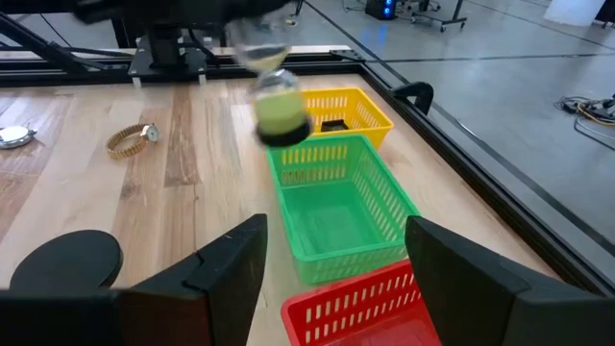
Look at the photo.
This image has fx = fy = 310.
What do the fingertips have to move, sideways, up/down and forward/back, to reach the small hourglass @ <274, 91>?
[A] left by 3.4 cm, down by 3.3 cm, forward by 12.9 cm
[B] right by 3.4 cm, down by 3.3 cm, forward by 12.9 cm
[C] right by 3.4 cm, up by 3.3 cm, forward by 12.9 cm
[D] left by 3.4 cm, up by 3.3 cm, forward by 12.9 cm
D
